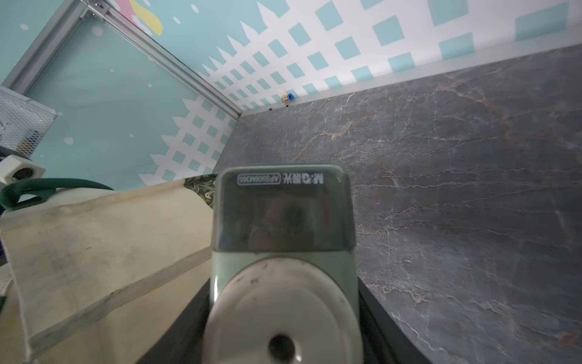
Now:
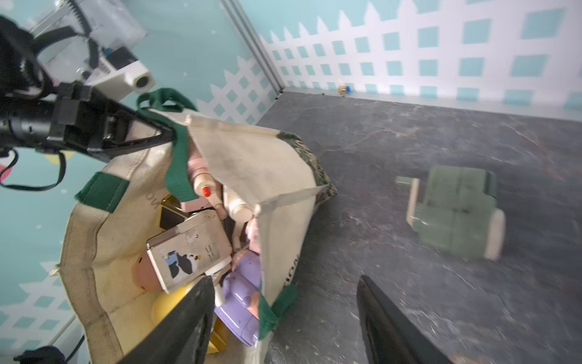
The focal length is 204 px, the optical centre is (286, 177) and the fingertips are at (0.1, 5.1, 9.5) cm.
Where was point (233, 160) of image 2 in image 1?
[73, 253]
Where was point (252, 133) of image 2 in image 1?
[129, 199]
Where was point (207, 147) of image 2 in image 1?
[28, 251]
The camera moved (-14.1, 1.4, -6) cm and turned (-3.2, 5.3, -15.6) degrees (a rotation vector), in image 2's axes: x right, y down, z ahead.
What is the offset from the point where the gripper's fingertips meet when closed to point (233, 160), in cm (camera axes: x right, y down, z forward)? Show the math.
Match in image 1: (73, 253)
Lens distortion: small
Corrected for the turn = (73, 253) rotated by (3.2, -5.3, 15.6) degrees = (19, 180)
Parallax in x = 19 - 233 = -214 px
Pixels from centre = 19 - 286 = -267 px
Depth = (focal length * move right - pixels from centre * move ahead) / parallax = (204 * (-14.1) - (-267) * (-6)) / (-214) = (-2876.4 - 1602) / (-214) = -4478.4 / (-214) = 20.9 cm
Right of the camera = (x - centre x) * depth / focal length = (233 - 286) * 20.9 / 204 = -5.4 cm
Down from the camera = (y - centre y) * depth / focal length = (160 - 177) * 20.9 / 204 = -1.7 cm
From the fingertips = (right, down, depth) - fingertips = (-5.4, -1.7, 20.9) - (0.1, 5.1, 9.5) = (-5.5, -6.8, 11.4) cm
Is that point where the fingertips would close? no
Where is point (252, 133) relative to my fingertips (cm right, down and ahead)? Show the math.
Match in image 1: (129, 199)
Lens distortion: small
Corrected for the turn = (129, 199) rotated by (3.2, -5.3, 15.6) degrees = (98, 140)
Parallax in x = 98 - 252 = -154 px
Pixels from centre = 98 - 286 = -188 px
Depth = (focal length * move right - pixels from centre * move ahead) / parallax = (204 * (-14.1) - (-188) * (-6)) / (-154) = (-2876.4 - 1128) / (-154) = -4004.4 / (-154) = 26.0 cm
Right of the camera: about -4.4 cm
Down from the camera: about -5.3 cm
From the fingertips = (right, down, depth) - fingertips = (-4.4, -5.3, 26.0) - (0.1, 5.1, 9.5) = (-4.5, -10.4, 16.5) cm
Is that point where the fingertips would close? no
